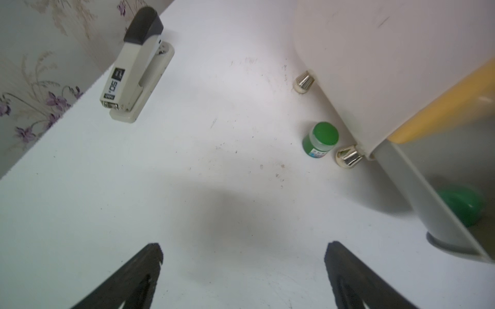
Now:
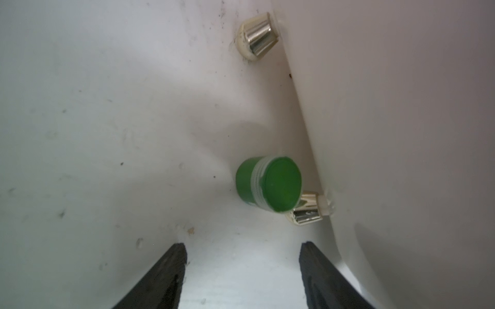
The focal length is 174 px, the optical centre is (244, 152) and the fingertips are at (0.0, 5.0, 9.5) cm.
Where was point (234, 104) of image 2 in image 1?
[297, 113]
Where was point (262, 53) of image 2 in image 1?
[308, 87]
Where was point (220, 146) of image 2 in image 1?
[292, 131]
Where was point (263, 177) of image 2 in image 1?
[314, 130]
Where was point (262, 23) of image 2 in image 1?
[305, 75]
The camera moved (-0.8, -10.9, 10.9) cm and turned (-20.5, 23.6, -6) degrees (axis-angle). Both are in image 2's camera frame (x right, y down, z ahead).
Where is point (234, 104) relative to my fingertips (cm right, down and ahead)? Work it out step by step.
Same point in image 1: (297, 113)
Lens distortion: small
Without the rotation = (297, 113) rotated by (20.5, -23.6, 6) degrees = (233, 44)
Parallax in y = 44 − 104 = -60 px
Pixels from centre = 44 − 152 = -108 px
Depth = (focal length × move down − pixels from centre × move ahead) / parallax = (174 × (-10.9) − (-108) × 10.9) / (-60) = (-1896.6 − (-1177.2)) / (-60) = -719.4 / (-60) = 12.0 cm
Right of the camera ≈ -0.7 cm
Down from the camera ≈ -3.1 cm
From the fingertips = (right, down, depth) − fingertips = (-0.7, -3.1, 12.0) − (0.0, 5.0, 9.5) = (-0.7, -8.1, 2.5) cm
Would the fingertips close on that exact spot? no
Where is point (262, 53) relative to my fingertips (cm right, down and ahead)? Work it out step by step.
Same point in image 1: (308, 87)
Lens distortion: small, but non-square pixels can throw off triangulation
Depth by eye ≈ 13.0 cm
Right of the camera ≈ 1.4 cm
Down from the camera ≈ -6.9 cm
From the fingertips = (right, down, depth) − fingertips = (1.4, -6.9, 13.0) − (0.0, 5.0, 9.5) = (1.4, -11.9, 3.5) cm
Would the fingertips close on that exact spot? no
